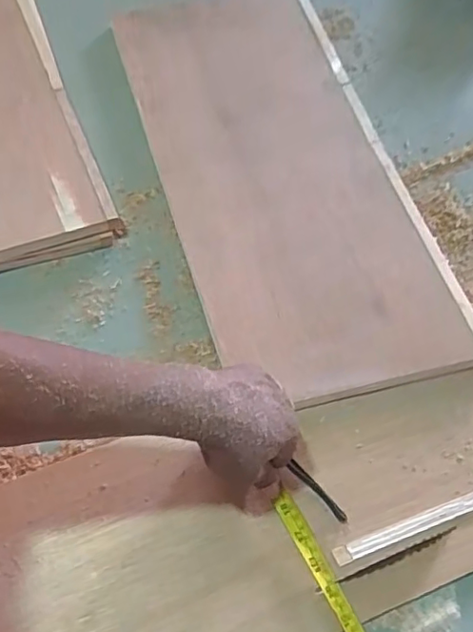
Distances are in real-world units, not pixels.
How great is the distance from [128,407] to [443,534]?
31.3 centimetres

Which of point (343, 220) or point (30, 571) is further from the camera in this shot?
point (343, 220)

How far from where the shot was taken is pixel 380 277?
25.50 inches

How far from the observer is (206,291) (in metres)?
0.607

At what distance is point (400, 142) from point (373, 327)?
28.9 cm

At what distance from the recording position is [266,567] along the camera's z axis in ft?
1.530

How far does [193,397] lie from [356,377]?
235 mm

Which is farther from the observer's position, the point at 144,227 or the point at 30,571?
the point at 144,227

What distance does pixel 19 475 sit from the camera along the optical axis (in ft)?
1.636

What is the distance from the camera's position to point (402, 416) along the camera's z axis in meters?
0.568

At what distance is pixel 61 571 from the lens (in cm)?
44.9

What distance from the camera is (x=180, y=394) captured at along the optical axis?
0.380m

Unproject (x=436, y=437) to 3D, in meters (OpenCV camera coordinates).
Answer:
(0.185, 0.117, 0.559)

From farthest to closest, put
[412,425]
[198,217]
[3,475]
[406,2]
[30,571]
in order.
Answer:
[406,2] → [198,217] → [412,425] → [3,475] → [30,571]

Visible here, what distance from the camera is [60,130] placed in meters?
0.707

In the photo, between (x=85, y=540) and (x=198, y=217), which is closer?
(x=85, y=540)

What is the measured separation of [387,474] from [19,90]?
0.577m

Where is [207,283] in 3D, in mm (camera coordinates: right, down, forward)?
(-31, -26, 612)

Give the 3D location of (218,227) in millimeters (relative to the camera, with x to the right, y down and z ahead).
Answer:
(-22, -85, 664)

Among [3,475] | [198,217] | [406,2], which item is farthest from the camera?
[406,2]

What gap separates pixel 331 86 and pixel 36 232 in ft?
1.377

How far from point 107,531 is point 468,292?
0.454 meters

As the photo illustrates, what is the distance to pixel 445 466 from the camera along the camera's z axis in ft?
1.783
